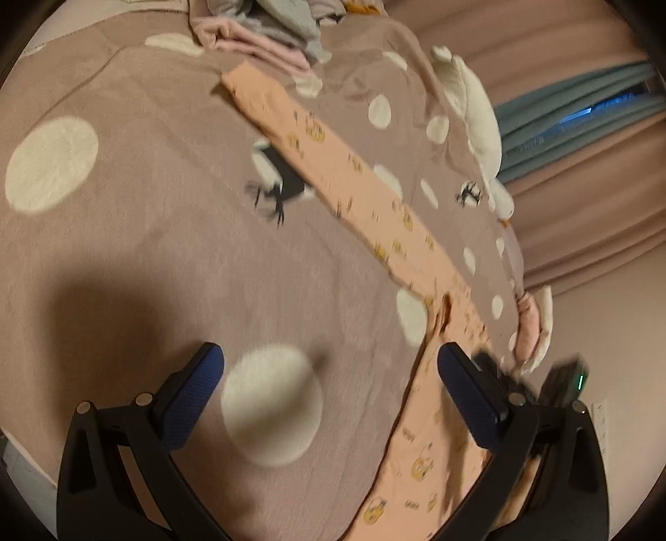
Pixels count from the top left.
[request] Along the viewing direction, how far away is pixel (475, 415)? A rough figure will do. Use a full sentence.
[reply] Pixel (475, 415) sits 3 inches from the camera.
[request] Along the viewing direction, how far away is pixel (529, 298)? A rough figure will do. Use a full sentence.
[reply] Pixel (529, 298) sits 25 inches from the camera.
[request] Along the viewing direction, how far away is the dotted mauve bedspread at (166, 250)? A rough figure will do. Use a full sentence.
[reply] The dotted mauve bedspread at (166, 250) sits 4 inches from the camera.
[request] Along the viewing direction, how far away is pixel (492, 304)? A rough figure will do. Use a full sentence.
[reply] Pixel (492, 304) sits 24 inches from the camera.
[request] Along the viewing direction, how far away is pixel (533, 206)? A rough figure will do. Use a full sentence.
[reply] Pixel (533, 206) sits 43 inches from the camera.
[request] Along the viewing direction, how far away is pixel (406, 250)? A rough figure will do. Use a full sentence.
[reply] Pixel (406, 250) sits 12 inches from the camera.
